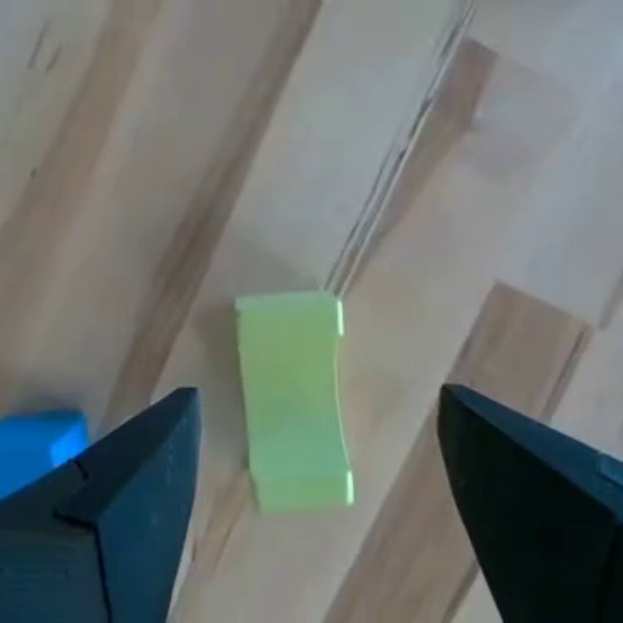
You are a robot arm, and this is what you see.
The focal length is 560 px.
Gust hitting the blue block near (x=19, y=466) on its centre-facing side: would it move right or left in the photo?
left

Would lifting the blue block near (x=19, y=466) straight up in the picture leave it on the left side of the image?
yes

